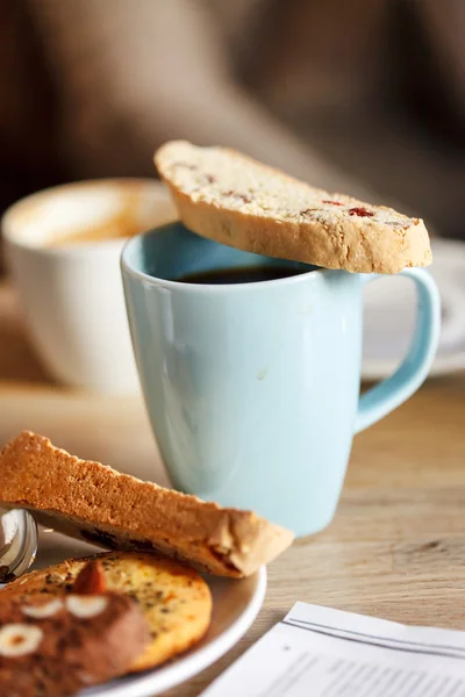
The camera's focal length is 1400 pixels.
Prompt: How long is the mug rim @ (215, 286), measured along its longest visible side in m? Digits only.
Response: 0.081

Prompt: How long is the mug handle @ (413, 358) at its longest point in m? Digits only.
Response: 0.065

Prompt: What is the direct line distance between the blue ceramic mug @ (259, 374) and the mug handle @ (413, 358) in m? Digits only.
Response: 0.073

